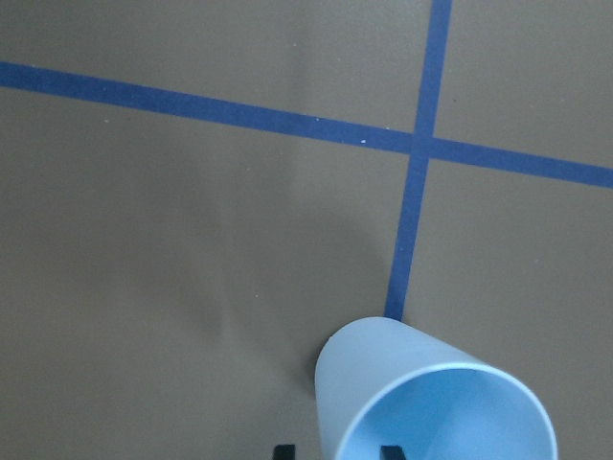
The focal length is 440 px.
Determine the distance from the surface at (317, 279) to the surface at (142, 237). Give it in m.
Somewhere around 0.081 meters.
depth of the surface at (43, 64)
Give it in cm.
It's about 18.1 centimeters away.
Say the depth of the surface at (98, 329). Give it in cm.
Maybe 19.7 centimeters.
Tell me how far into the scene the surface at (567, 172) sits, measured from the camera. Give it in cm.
22.5 centimeters.
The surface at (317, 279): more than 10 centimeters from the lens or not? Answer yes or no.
Yes.
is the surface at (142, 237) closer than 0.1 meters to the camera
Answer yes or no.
No.
